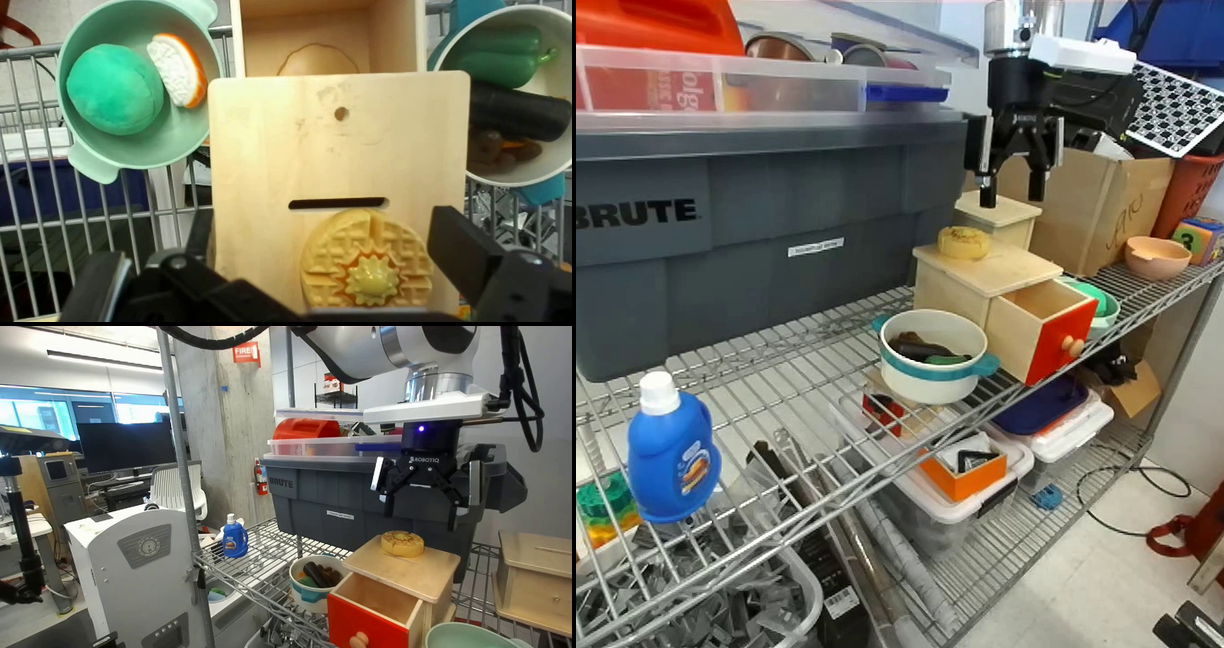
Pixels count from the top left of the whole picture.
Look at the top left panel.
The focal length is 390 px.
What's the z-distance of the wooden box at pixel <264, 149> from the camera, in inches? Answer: 8.9
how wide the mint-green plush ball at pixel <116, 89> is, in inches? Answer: 2.5
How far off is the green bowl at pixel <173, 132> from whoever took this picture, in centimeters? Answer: 31.2
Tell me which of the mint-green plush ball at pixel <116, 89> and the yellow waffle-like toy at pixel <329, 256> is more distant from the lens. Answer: mint-green plush ball
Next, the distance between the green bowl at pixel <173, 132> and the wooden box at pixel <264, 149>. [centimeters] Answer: 11.2
